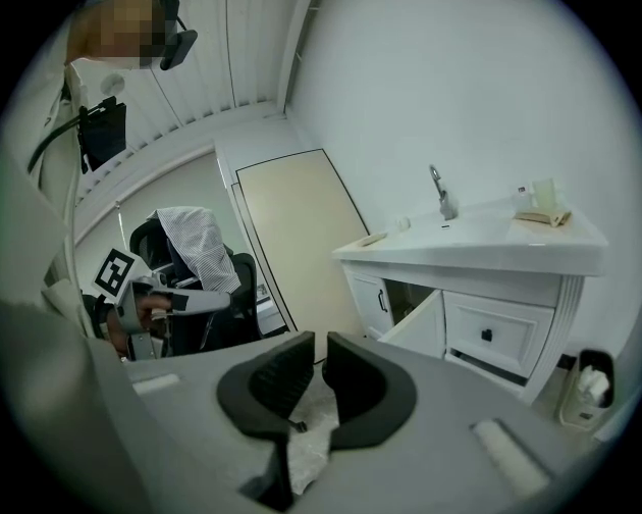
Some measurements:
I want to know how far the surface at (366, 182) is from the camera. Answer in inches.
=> The surface at (366, 182) sits about 43.0 in away.
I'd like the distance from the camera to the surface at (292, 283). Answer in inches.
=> Its depth is about 45.1 in.
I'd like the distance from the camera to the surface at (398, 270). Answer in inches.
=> That's 20.0 in.
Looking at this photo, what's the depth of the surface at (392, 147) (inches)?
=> Depth: 29.4 in.
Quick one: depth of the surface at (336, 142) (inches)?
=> 46.2 in.
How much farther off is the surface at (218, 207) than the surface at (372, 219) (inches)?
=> Depth difference is 14.9 in.
